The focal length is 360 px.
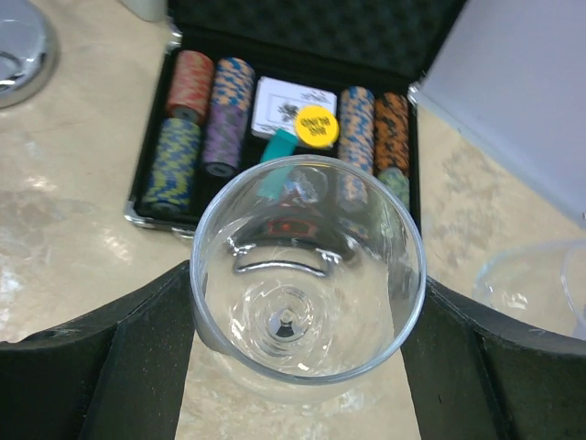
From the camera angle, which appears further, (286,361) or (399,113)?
(399,113)

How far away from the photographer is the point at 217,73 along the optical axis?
1.262 ft

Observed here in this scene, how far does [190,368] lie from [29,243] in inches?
7.49

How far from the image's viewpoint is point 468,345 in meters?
0.078

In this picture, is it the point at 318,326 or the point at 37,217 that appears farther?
the point at 37,217

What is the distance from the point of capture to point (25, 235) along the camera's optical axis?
33.3 centimetres

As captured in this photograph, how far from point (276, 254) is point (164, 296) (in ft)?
0.218

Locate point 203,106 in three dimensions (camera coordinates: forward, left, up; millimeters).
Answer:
(370, 100, 123)

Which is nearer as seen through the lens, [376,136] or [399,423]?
[399,423]

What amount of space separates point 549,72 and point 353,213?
41.0 centimetres

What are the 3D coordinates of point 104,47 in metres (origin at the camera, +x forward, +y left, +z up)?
(0.406, 0.223, 0.203)

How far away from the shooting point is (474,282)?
426mm

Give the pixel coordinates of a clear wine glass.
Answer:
(307, 274)

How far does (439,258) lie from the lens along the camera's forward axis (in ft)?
1.395

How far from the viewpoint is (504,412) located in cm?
6.6

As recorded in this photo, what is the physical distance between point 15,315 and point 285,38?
1.256ft

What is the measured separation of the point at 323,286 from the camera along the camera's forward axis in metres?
0.166

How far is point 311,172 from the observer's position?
138 millimetres
